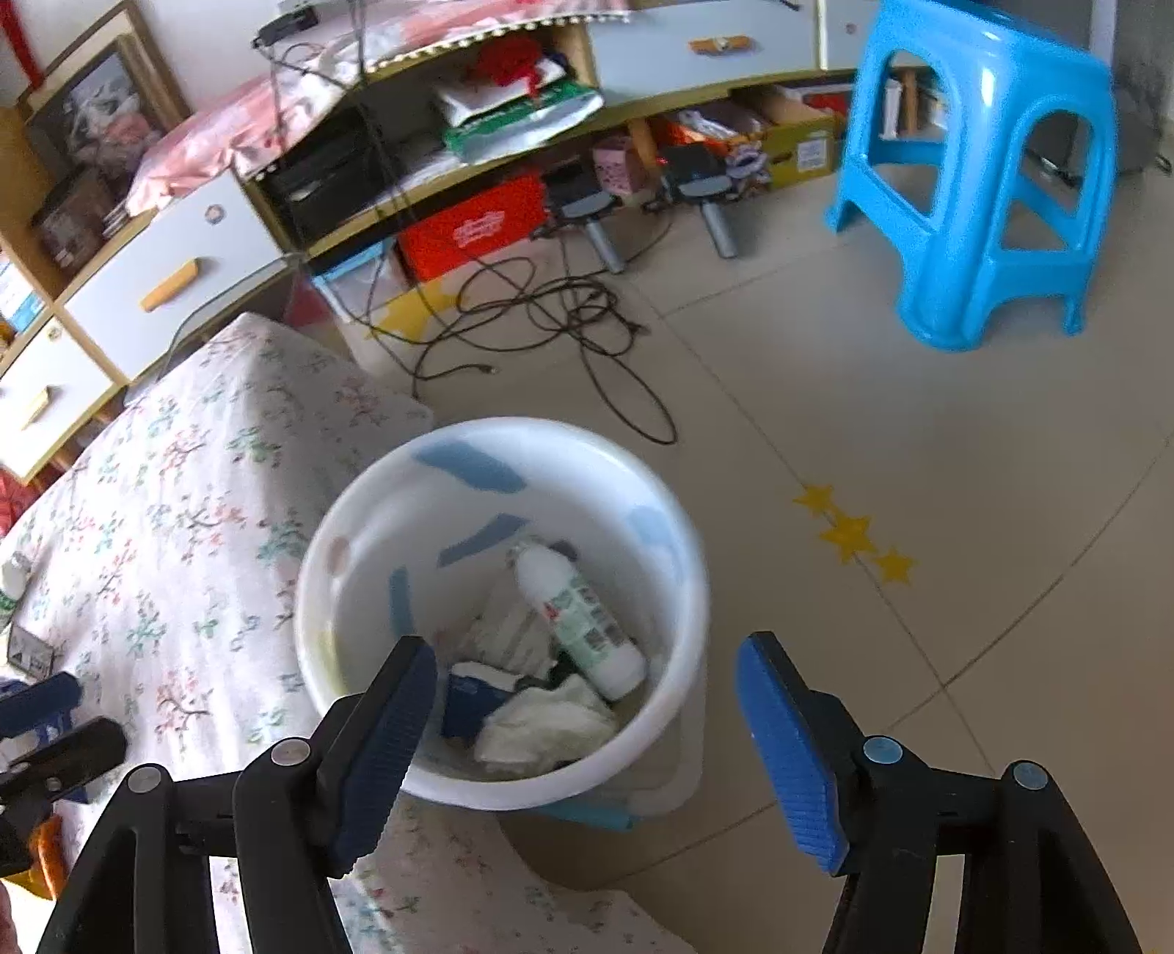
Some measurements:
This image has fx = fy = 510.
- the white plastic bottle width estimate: 3.7 cm.
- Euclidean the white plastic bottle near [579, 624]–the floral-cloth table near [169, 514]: 31.1 cm.
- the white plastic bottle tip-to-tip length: 12.0 cm.
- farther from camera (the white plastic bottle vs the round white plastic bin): The white plastic bottle.
